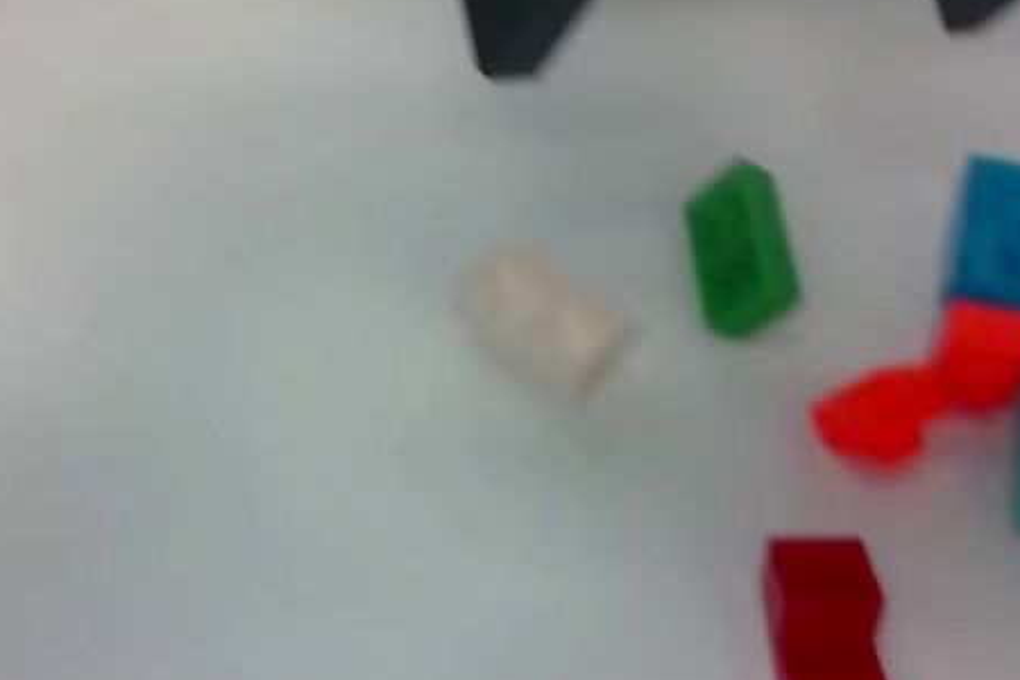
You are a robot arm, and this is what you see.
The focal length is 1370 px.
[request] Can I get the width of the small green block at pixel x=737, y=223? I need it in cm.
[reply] Roughly 1.8 cm.
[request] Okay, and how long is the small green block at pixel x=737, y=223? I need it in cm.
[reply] My estimate is 3.3 cm.
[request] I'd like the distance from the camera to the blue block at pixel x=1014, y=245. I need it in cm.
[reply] That's 26.2 cm.
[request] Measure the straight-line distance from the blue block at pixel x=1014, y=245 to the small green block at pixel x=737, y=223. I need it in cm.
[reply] I get 5.1 cm.
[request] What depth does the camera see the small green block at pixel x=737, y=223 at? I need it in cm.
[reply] Depth: 26.5 cm.
